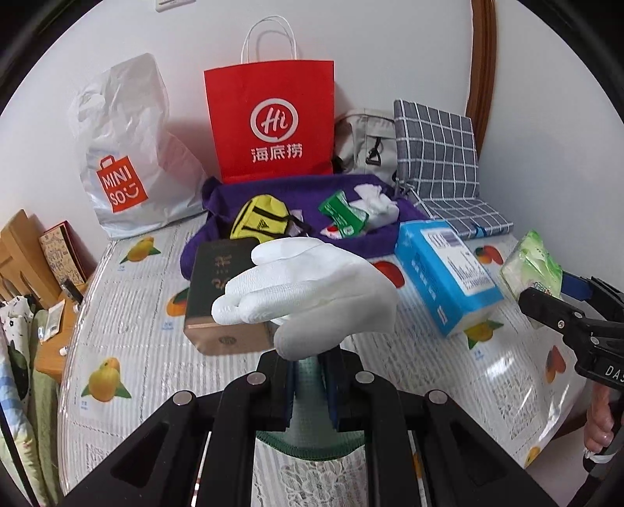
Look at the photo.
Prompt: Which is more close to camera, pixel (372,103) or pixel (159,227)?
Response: Pixel (159,227)

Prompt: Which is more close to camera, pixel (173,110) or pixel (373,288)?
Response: Pixel (373,288)

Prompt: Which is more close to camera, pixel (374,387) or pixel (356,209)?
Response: Pixel (374,387)

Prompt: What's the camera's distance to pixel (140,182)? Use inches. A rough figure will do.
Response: 12 in

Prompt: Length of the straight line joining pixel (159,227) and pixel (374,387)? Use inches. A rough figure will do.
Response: 18 in

